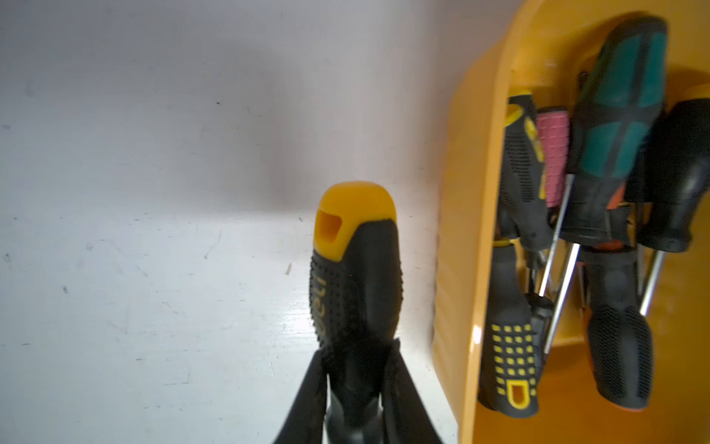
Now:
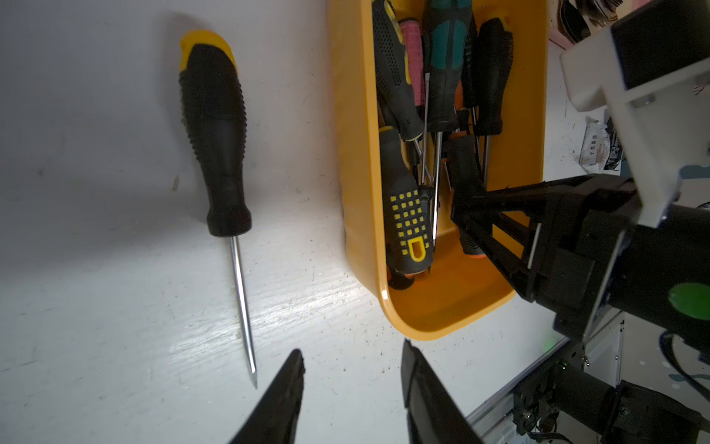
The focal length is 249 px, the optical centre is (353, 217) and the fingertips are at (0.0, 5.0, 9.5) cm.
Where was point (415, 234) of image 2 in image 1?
[518, 375]
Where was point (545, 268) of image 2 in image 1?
out of view
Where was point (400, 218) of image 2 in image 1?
[502, 353]
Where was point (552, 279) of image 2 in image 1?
out of view
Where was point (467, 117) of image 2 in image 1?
[627, 213]
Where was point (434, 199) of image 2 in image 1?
[554, 313]
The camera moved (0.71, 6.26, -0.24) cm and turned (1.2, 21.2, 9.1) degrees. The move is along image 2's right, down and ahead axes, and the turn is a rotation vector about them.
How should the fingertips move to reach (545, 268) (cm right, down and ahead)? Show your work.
Same point in image 1: out of view, so can't triangulate
Depth ≈ 13.8 cm
Right of the camera ≈ 10.7 cm
Down from the camera ≈ 2.6 cm
Offset = (right, down, depth) - fingertips = (10.7, 2.6, 13.8) - (0.0, 5.0, 9.5) = (10.7, -2.4, 4.3) cm
Is that point where the fingertips would close? no
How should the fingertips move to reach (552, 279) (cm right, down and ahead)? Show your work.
Same point in image 1: out of view, so can't triangulate
Depth ≈ 13.3 cm
Right of the camera ≈ 10.7 cm
Down from the camera ≈ 3.1 cm
Offset = (right, down, depth) - fingertips = (10.7, 3.1, 13.3) - (0.0, 5.0, 9.5) = (10.7, -1.9, 3.8) cm
Is that point where the fingertips would close? no
